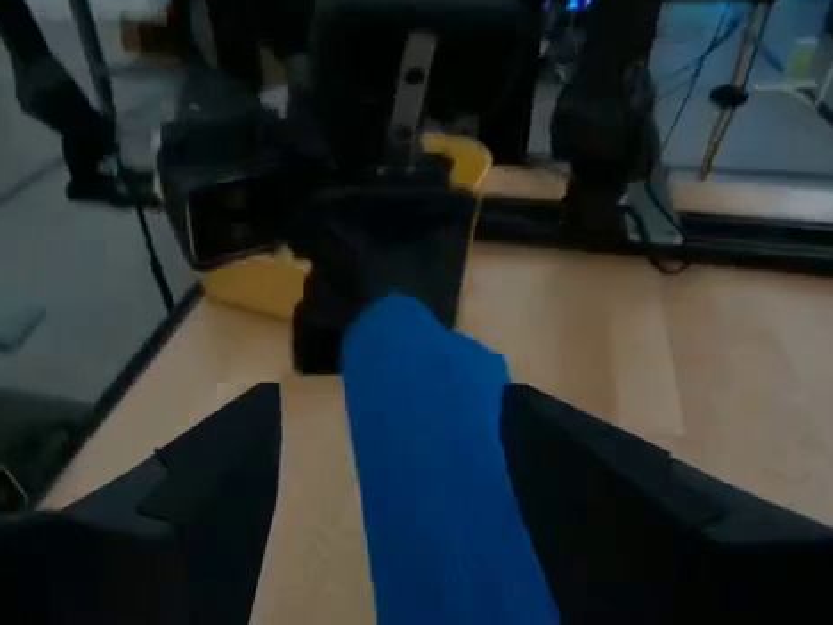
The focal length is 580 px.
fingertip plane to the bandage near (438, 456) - 33 millimeters
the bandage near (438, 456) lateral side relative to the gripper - right
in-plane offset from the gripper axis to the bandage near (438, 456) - right 16 millimeters; down 35 millimeters
